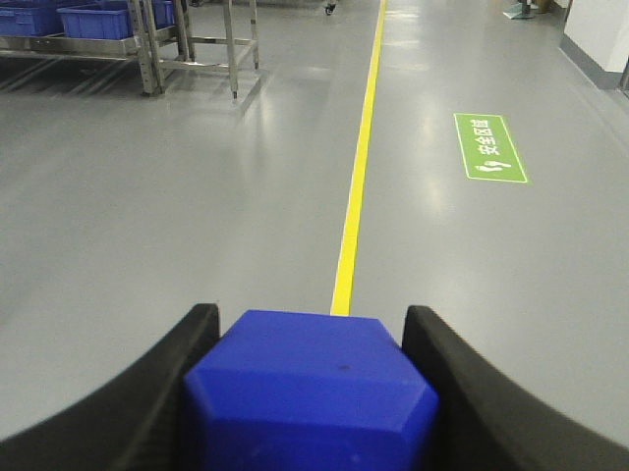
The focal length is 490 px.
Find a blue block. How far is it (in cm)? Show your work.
Position in the image: (296, 392)
Edges: (184, 391), (433, 391)
Apparent span = 433 - 184 = 249 px
Actual span ≈ 4.6 cm
Distance = focal length × actual span / apparent span = 490 × 4.6 / 249 = 9.1 cm
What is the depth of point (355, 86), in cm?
315.3
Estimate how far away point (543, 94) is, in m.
3.067
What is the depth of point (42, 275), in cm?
163.0
